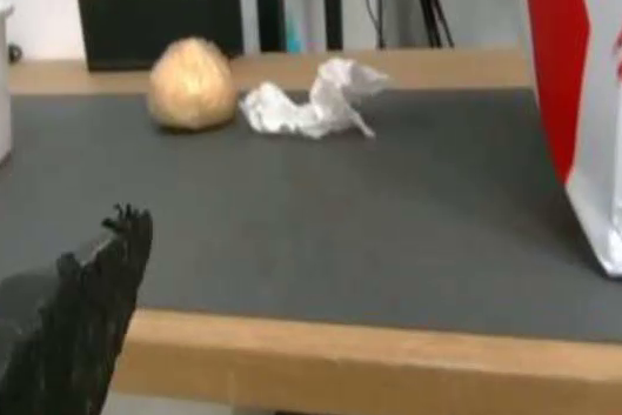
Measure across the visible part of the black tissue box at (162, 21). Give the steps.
Real span ≈ 23.2 cm
Edges: (83, 28), (241, 15)
Apparent span = √((241 - 83)² + (28 - 15)²) = 159 px
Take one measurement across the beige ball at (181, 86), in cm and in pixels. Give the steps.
Real span ≈ 7.5 cm
Edges: (147, 95), (230, 75)
Apparent span = √((230 - 147)² + (95 - 75)²) = 85 px
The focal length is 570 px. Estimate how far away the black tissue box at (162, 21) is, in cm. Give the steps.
Distance from the camera = focal length × real span / apparent span = 570 × 23.2 / 159 = 83.2 cm
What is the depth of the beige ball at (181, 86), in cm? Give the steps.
Distance from the camera = focal length × real span / apparent span = 570 × 7.5 / 85 = 50.3 cm
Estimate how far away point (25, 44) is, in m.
0.996
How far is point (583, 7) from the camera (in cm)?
26.3
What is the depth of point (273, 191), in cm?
39.1
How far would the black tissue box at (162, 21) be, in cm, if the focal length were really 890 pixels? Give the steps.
Distance from the camera = focal length × real span / apparent span = 890 × 23.2 / 159 = 129.9 cm
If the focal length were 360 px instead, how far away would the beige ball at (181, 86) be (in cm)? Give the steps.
Distance from the camera = focal length × real span / apparent span = 360 × 7.5 / 85 = 31.8 cm
